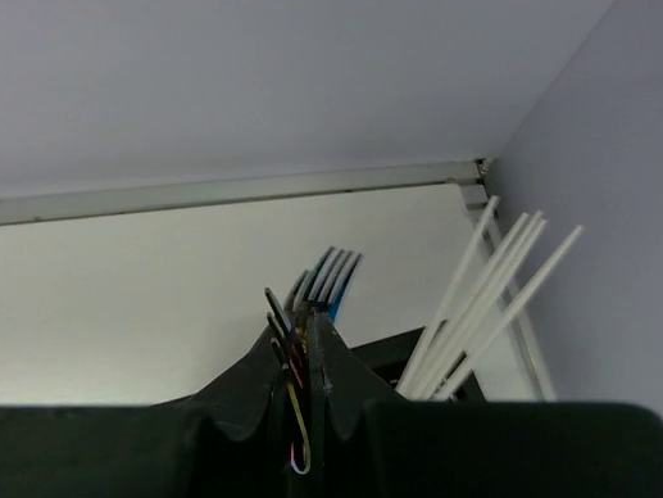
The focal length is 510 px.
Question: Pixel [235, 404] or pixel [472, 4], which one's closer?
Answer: pixel [235, 404]

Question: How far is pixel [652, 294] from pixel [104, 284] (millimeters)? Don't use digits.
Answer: four hundred twenty-six millimetres

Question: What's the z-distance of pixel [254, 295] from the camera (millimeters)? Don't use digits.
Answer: four hundred thirty-five millimetres

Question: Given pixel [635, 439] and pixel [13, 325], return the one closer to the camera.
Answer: pixel [635, 439]

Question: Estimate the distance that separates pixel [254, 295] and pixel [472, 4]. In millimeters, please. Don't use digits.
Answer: two hundred seventy-nine millimetres

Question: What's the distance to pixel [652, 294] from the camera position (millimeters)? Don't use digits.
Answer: three hundred seventy-six millimetres

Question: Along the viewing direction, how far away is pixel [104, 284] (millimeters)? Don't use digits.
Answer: four hundred eighteen millimetres

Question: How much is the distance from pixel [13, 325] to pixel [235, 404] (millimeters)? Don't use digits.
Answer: three hundred ninety-eight millimetres

